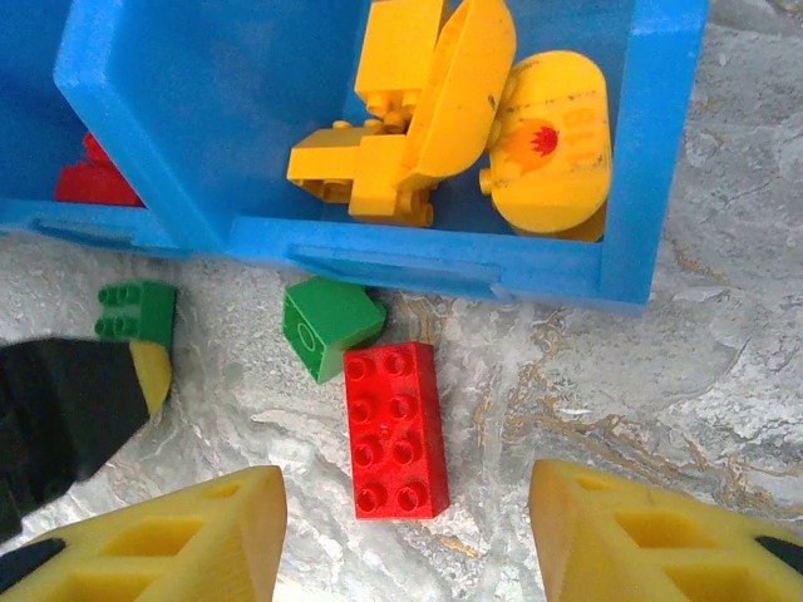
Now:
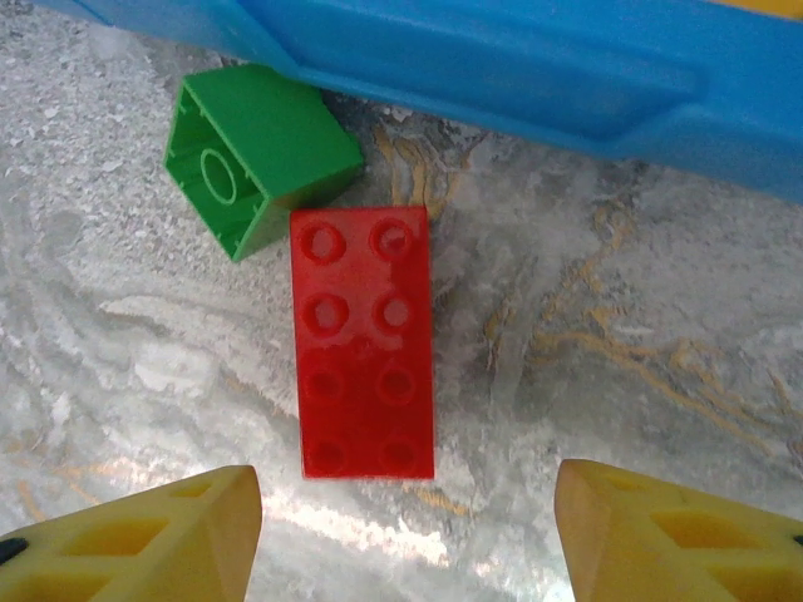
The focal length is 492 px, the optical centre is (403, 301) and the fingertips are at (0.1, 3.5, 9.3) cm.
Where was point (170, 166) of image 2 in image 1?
[284, 332]
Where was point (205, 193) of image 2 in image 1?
[301, 346]
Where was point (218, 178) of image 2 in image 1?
[306, 337]
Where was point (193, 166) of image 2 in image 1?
[295, 331]
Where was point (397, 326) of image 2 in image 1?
[402, 415]
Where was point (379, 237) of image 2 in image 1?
[388, 362]
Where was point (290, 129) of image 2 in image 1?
[340, 307]
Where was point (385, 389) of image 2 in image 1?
[397, 456]
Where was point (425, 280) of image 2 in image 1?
[422, 386]
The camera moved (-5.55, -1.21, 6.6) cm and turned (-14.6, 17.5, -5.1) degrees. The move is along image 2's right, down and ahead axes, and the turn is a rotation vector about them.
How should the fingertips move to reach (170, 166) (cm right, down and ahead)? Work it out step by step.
Match in image 1: (284, 332)
Lens distortion: small
With the camera's turn undone = (284, 332) rotated by (14.6, -17.5, 5.1) degrees = (104, 180)
Shift in x = 104 - 170 = -66 px
Pixels from centre = 104 - 403 = -299 px
Depth = (focal length * move right - pixels from centre * move ahead) / shift = (492 * (-5.55) - (-299) * 6.6) / (-66) = (-2730.6 - (-1973.4)) / (-66) = -757.2 / (-66) = 11.5 cm
Right of the camera = (x - centre x) * depth / focal length = (170 - 403) * 11.5 / 492 = -5.4 cm
Down from the camera = (y - centre y) * depth / focal length = (166 - 301) * 11.5 / 492 = -3.2 cm
Offset = (right, down, depth) - fingertips = (-5.4, -3.2, 11.5) - (0.1, 3.5, 9.3) = (-5.5, -6.7, 2.2) cm
Would the fingertips close on that exact spot? no
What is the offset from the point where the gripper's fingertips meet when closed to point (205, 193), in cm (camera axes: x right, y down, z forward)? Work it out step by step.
Match in image 1: (301, 346)
Lens distortion: small
With the camera's turn undone = (301, 346) rotated by (14.6, -17.5, 5.1) degrees = (127, 199)
Shift in x = 127 - 205 = -78 px
Pixels from centre = 127 - 403 = -276 px
Depth = (focal length * move right - pixels from centre * move ahead) / shift = (492 * (-5.55) - (-276) * 6.6) / (-78) = (-2730.6 - (-1821.6)) / (-78) = -909 / (-78) = 11.7 cm
Right of the camera = (x - centre x) * depth / focal length = (205 - 403) * 11.7 / 492 = -4.7 cm
Down from the camera = (y - centre y) * depth / focal length = (193 - 301) * 11.7 / 492 = -2.6 cm
Offset = (right, down, depth) - fingertips = (-4.7, -2.6, 11.7) - (0.1, 3.5, 9.3) = (-4.8, -6.1, 2.4) cm
Would the fingertips close on that exact spot? no
